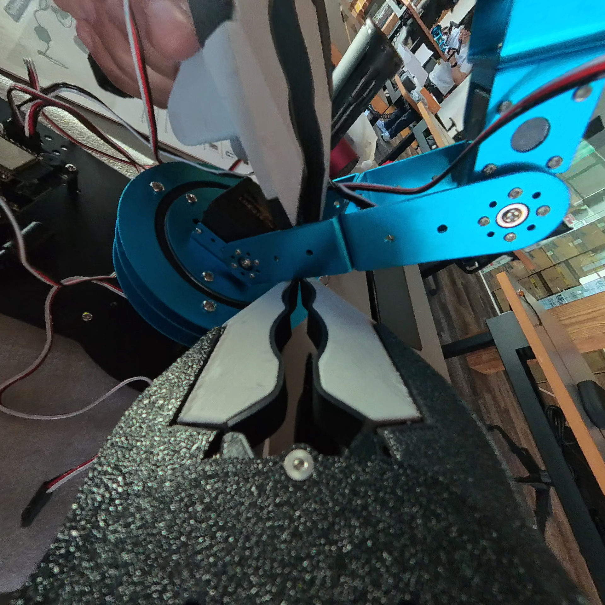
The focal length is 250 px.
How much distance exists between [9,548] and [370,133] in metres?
0.663

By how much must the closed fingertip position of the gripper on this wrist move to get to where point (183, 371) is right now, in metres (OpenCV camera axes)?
(-0.035, 0.036, -0.076)

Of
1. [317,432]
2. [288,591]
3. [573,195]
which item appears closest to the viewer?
[288,591]

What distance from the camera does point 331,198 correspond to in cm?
12.0

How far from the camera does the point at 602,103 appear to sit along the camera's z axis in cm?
349.9

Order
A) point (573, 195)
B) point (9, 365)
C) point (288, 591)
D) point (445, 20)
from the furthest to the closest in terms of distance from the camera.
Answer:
point (445, 20), point (573, 195), point (9, 365), point (288, 591)

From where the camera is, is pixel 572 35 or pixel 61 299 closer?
pixel 572 35

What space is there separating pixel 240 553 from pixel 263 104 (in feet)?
0.380

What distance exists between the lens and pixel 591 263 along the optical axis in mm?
2980

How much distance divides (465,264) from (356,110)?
2061 millimetres

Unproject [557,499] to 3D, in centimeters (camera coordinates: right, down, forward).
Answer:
(204.9, 158.3, 204.2)

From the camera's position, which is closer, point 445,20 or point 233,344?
point 233,344

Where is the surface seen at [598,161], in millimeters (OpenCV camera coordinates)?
(3822, -1814, 3273)

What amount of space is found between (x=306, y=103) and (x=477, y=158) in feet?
0.244

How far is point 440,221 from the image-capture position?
0.084 meters

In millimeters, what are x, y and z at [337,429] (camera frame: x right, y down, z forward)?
(10, 36, 71)

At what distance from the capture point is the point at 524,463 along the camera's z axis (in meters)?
1.663

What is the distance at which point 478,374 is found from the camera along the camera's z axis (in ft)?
7.292

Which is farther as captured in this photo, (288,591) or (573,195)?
(573,195)

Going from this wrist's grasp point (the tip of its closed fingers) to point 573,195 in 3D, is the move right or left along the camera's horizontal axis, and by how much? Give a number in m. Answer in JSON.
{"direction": "right", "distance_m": 3.572}

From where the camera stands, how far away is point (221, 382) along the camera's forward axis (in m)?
0.074

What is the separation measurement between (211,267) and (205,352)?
63mm

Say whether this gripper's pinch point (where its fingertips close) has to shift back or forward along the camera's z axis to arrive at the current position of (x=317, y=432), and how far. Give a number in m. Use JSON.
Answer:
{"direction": "forward", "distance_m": 0.067}

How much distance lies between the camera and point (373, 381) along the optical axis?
7.3cm

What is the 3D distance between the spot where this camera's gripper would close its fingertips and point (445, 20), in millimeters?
5742

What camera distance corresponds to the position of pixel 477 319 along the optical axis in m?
2.887

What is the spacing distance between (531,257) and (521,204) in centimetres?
464.1
